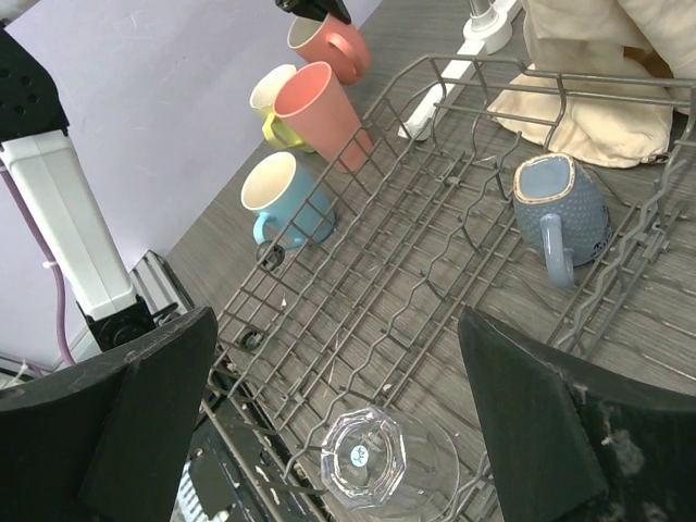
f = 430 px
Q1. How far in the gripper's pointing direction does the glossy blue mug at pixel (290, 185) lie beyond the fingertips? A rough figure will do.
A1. Looking down the gripper's axis, the fingertips are behind the glossy blue mug at pixel (290, 185) by 11 in.

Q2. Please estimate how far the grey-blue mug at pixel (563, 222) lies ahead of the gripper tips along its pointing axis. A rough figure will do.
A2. Only counting the approach direction, the grey-blue mug at pixel (563, 222) is forward of the fingertip plane by 6 in.

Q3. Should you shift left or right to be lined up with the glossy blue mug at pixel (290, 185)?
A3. To reach the glossy blue mug at pixel (290, 185), the hand has to go left.

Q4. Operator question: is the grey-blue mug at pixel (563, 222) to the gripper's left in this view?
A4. no

